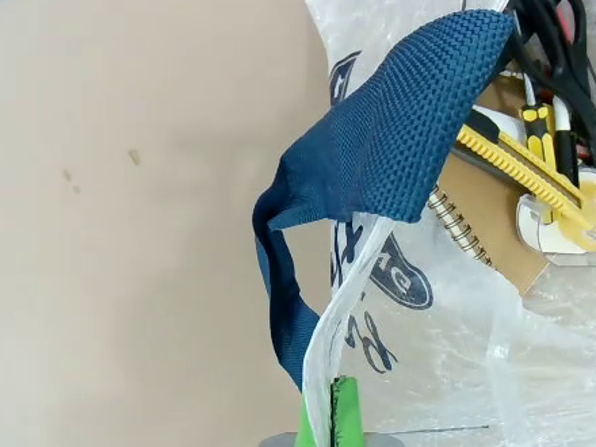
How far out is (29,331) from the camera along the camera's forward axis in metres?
0.377

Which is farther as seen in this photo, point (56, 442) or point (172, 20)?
point (56, 442)

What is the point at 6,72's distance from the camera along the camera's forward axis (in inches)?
13.67

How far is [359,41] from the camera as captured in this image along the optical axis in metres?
0.307

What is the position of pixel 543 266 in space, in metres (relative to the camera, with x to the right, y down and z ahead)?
(0.160, 0.026, 0.292)

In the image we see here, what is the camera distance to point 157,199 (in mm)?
353

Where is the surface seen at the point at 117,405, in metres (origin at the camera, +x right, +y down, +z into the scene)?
(-0.157, 0.152, 0.381)

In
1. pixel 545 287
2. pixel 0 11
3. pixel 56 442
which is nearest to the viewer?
pixel 545 287

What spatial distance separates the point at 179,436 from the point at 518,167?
1.094 ft

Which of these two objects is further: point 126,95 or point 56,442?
point 56,442

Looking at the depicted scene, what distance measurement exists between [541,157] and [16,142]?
388 millimetres

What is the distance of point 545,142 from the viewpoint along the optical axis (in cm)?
27.1

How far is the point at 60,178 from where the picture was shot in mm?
356

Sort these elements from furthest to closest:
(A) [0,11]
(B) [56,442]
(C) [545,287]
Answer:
(B) [56,442] → (A) [0,11] → (C) [545,287]

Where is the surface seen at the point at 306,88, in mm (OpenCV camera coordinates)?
(5, -94, 335)

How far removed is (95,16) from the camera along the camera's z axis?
0.337 meters

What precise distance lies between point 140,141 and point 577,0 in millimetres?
314

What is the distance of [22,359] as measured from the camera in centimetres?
38.2

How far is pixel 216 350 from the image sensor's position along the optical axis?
0.367m

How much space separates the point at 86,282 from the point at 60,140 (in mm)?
114

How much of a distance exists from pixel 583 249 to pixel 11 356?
471 millimetres

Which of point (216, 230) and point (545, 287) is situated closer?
point (545, 287)

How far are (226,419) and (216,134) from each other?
223 mm
